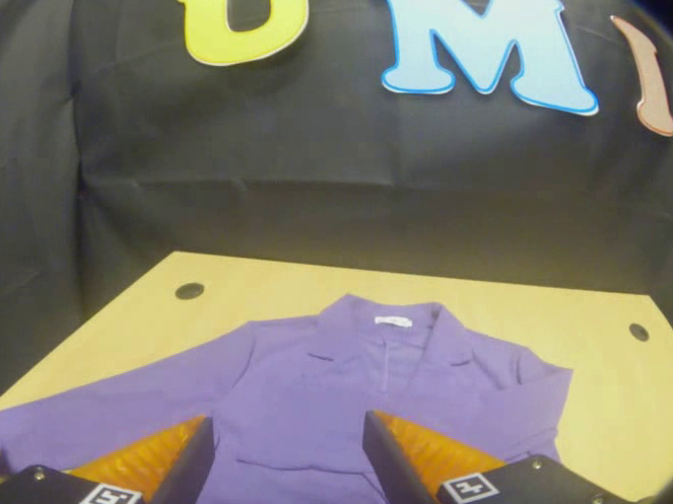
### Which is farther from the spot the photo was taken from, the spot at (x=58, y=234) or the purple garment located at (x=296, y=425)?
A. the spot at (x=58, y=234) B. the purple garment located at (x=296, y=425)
A

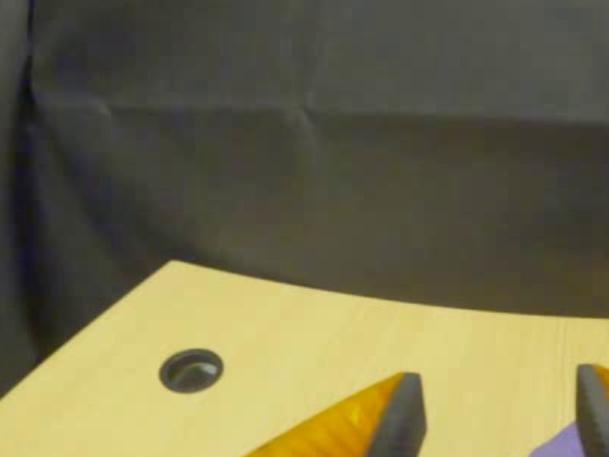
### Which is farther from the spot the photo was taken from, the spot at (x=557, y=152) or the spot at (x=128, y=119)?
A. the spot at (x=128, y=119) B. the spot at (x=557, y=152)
A

